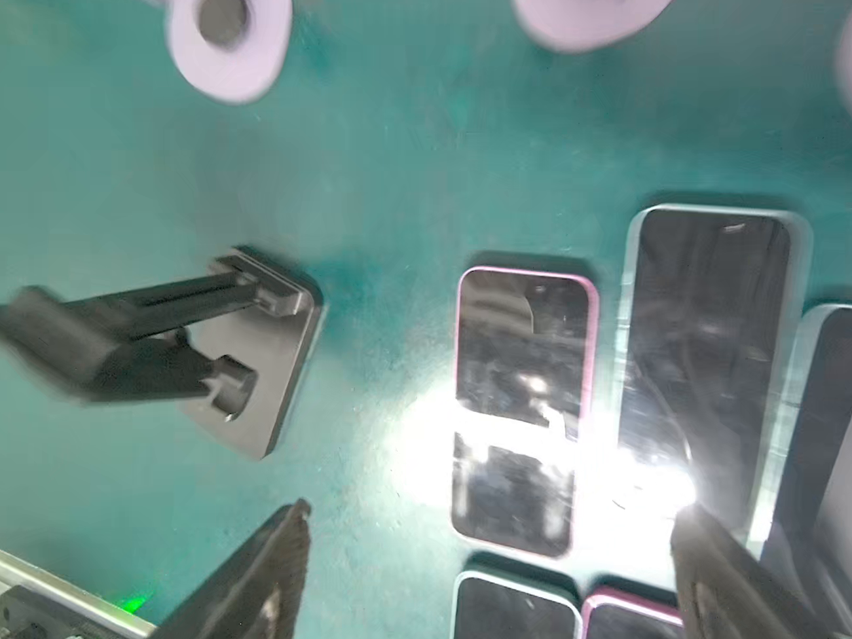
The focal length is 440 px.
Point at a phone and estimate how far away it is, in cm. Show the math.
Location: (526, 330)
Opposite edges: (506, 547), (531, 271)
Size in the image = sqrt((531 - 506)^2 + (547 - 271)^2) = 277 px
Real size ≈ 15.0 cm
Distance = focal length * real size / size in the image = 440 * 15.0 / 277 = 23.8 cm
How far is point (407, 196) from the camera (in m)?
0.24
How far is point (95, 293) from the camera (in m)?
0.31
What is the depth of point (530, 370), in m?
0.24
